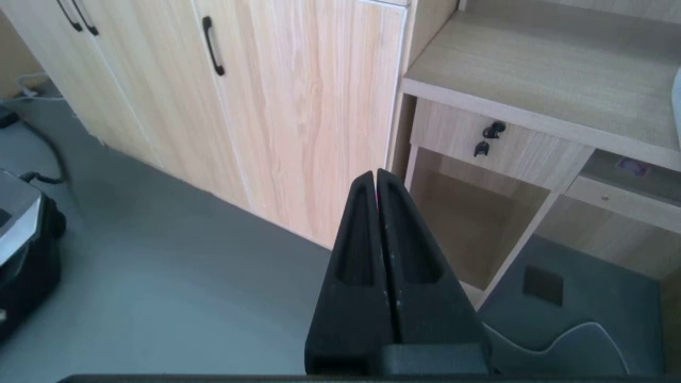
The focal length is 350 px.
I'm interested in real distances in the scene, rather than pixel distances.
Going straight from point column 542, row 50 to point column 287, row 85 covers 486 millimeters.
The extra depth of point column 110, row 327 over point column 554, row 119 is 437 millimeters.
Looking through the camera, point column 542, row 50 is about 658 millimeters away.
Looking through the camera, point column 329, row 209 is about 934 millimeters away.
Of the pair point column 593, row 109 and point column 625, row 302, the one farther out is point column 625, row 302.
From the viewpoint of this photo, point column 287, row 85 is 714 millimeters away.
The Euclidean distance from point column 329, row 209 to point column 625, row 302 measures 913 millimeters.
